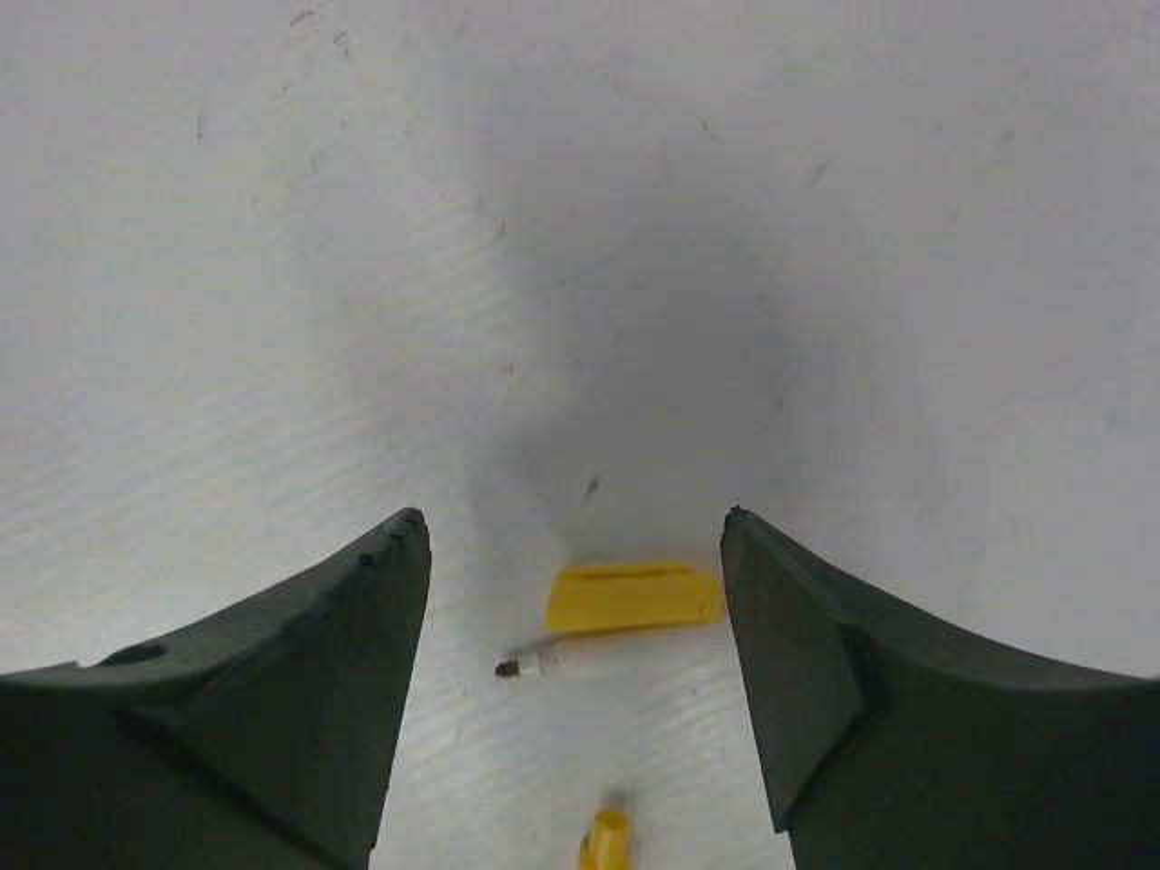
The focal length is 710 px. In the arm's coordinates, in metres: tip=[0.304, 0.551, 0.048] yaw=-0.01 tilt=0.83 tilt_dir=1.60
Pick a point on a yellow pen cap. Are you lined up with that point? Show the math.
Yellow pen cap: at (633, 595)
Spot straight below the gripper: (580, 508)
Offset right in the image ≈ 0.013 m
Offset up in the image ≈ -0.020 m
Image right, in the arm's axes = (cos(yaw), sin(yaw)) = (cos(-0.01), sin(-0.01)) = (1.000, -0.010)
Image up, in the arm's axes = (-sin(yaw), cos(yaw)) = (0.010, 1.000)
Move = offset right * image right + offset up * image up = 0.013 * (1.000, -0.010) + (-0.020) * (0.010, 1.000) = (0.013, -0.020) m
New position = tip + move = (0.304, 0.551) + (0.013, -0.020) = (0.317, 0.531) m
Distance to move = sqrt(0.013^2 + (-0.020)^2) = 0.024 m
Lined up (within 0.02 m)? 0.024 >= 0.02, so no
